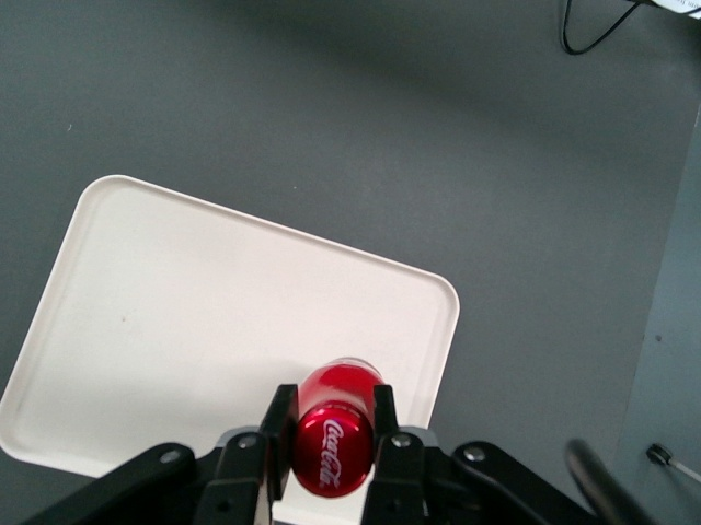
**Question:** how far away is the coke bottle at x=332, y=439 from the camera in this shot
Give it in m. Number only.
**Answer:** 0.133

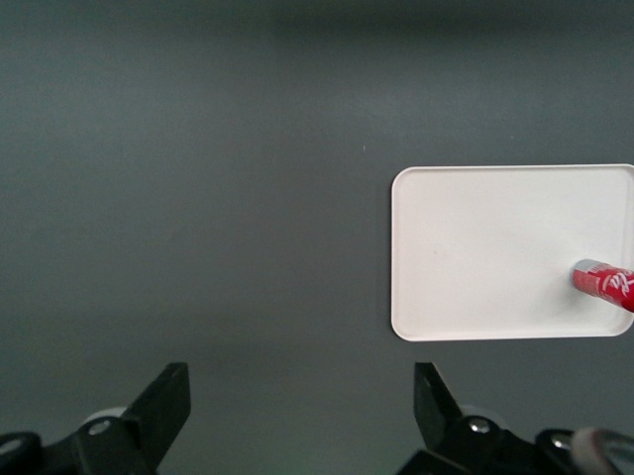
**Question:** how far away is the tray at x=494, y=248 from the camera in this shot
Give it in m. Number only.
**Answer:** 0.574

